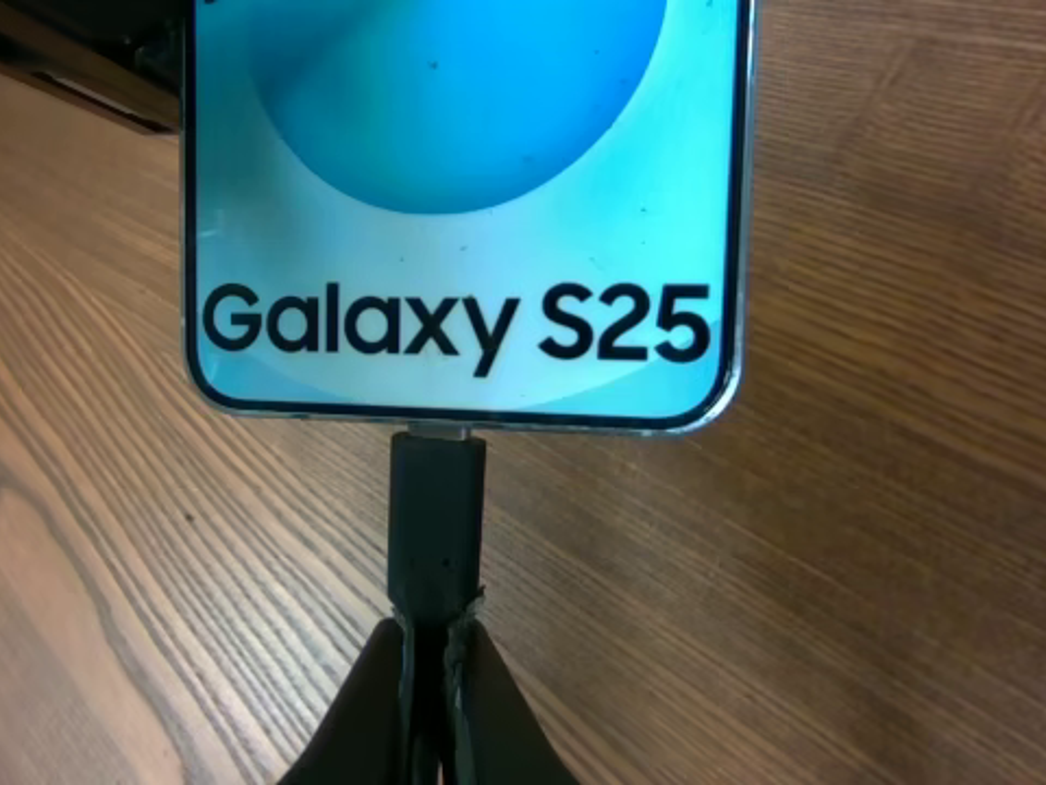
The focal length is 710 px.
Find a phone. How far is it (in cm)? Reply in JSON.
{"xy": [467, 160], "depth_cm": 8.2}
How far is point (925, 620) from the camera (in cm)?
17.5
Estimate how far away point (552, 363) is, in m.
0.083
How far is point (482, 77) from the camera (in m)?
0.081
